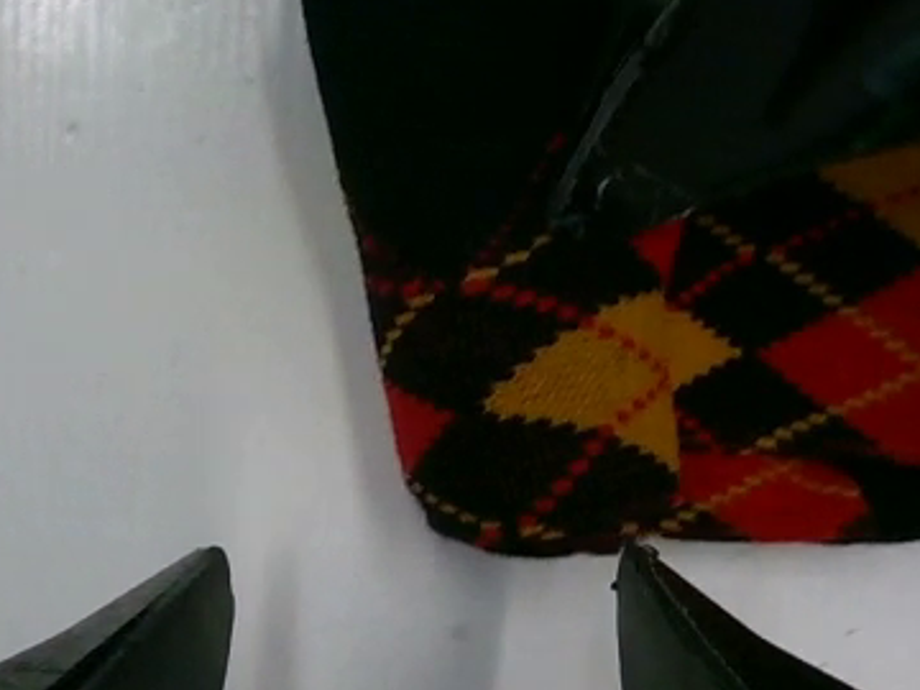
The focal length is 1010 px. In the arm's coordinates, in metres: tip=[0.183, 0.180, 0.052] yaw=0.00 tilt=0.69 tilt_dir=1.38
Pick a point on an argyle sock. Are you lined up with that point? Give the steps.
Argyle sock: pixel (870, 351)
Going straight down, the gripper lands at: (392, 498)
Error right in the picture ≈ 0.088 m
Error up in the picture ≈ 0.029 m
Picture right, in the arm's axes = (cos(yaw), sin(yaw)) = (cos(0.00), sin(0.00)) = (1.000, 0.000)
Picture up, in the arm's axes = (-sin(yaw), cos(yaw)) = (0.000, 1.000)
Move = error right × picture right + error up × picture up = 0.088 × (1.000, 0.000) + 0.029 × (0.000, 1.000) = (0.088, 0.029) m
Goal = tip + move = (0.183, 0.180) + (0.088, 0.029) = (0.271, 0.209) m
Distance to move = √(0.088² + 0.029²) = 0.093 m
Lined up (within 0.02 m)? 0.093 ≥ 0.02, so no
